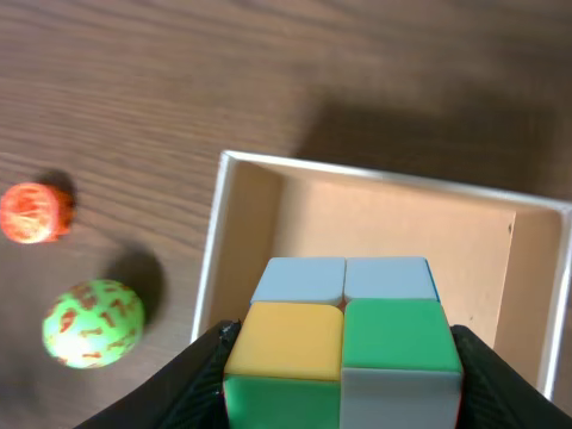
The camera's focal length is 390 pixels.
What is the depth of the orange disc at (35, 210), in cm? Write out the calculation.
Actual size ≈ 5.0 cm
Edge pixels: (35, 184), (35, 242)
Size in the image = 242 - 184 = 58 px
Distance = focal length · actual size / size in the image = 390 · 5.0 / 58 = 33.6 cm
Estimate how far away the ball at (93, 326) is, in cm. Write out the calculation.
Actual size ≈ 6.5 cm
Edge pixels: (93, 280), (93, 367)
Size in the image = 367 - 280 = 87 px
Distance = focal length · actual size / size in the image = 390 · 6.5 / 87 = 29.1 cm
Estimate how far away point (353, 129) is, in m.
0.303
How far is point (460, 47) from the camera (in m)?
0.290
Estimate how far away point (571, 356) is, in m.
0.274
